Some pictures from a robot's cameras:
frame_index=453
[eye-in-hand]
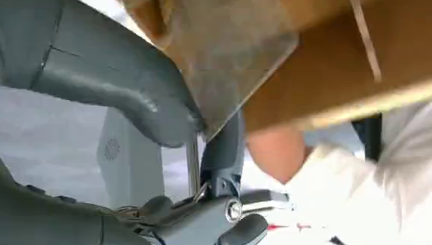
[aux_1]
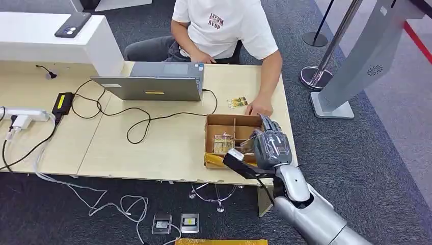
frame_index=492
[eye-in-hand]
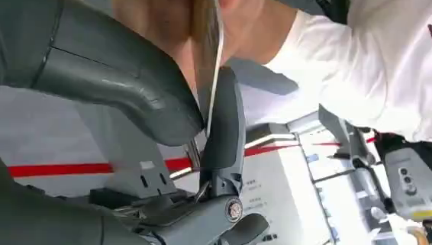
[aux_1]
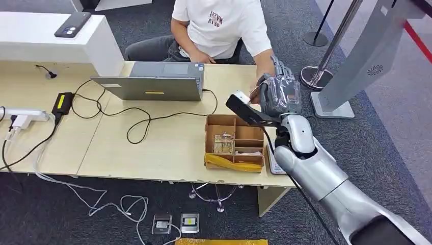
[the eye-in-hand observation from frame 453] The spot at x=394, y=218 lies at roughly 24.7 in from the camera.
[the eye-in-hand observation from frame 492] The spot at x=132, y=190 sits 46.0 in from the camera.
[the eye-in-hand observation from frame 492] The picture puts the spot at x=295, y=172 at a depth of 246.5 in.
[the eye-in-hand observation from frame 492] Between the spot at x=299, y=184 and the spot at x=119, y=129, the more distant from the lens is the spot at x=299, y=184.
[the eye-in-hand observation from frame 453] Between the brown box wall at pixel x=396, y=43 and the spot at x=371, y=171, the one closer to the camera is the brown box wall at pixel x=396, y=43.
